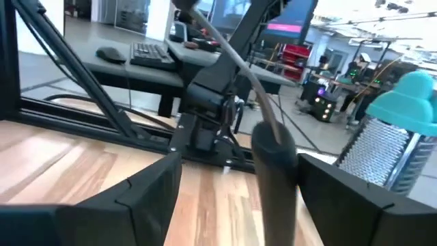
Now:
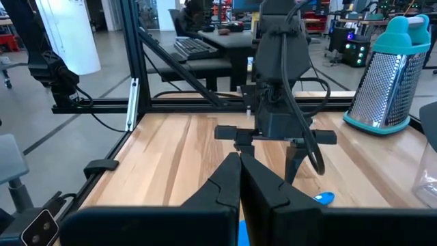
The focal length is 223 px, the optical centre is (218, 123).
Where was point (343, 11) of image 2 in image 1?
[318, 68]
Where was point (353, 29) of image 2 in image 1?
[324, 86]
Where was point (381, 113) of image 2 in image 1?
hidden
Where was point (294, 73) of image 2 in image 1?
moved
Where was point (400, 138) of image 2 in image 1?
out of view
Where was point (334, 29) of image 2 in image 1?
[308, 81]
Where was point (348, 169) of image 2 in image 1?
out of view
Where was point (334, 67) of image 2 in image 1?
[301, 117]
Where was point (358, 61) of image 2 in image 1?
[324, 116]
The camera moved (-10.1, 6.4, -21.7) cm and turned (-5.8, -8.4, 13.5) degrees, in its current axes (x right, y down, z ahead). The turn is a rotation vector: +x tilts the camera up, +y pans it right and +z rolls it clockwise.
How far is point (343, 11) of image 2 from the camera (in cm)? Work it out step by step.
Same point in image 1: (318, 68)
Lens distortion: small
Without the rotation = (318, 68) rotated by (5.8, 8.4, -13.5) degrees = (344, 9)
Shift in y = 9 - 11 = -2 px, too small to triangulate
Depth by eye ≈ 429.9 cm
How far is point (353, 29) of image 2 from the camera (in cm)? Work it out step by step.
Same point in image 1: (324, 86)
Lens distortion: small
Without the rotation = (324, 86) rotated by (5.8, 8.4, -13.5) degrees = (355, 27)
Shift in x = 355 - 353 = 2 px, too small to triangulate
Depth by eye ≈ 408.3 cm
